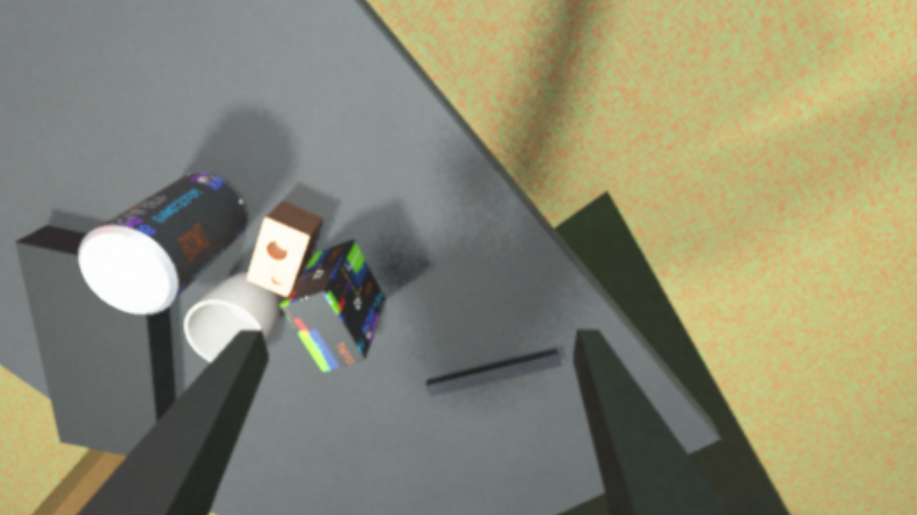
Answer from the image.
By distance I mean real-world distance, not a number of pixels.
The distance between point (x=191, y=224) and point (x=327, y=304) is 112mm.
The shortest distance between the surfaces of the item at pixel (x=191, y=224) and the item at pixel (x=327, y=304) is 63mm.
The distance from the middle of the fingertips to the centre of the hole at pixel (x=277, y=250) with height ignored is 182mm.
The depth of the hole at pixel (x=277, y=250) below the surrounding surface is 12mm.
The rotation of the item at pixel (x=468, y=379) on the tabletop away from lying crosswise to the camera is 20°.
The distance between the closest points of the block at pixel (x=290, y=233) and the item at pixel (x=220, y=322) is 12mm.
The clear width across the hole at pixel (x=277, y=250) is 18mm.
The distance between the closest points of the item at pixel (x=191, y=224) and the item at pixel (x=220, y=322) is 25mm.
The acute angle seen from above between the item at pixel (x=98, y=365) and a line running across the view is 78°.
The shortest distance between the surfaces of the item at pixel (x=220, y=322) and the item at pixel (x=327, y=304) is 47mm.
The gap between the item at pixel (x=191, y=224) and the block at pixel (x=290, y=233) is 22mm.
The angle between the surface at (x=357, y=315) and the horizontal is 90°.
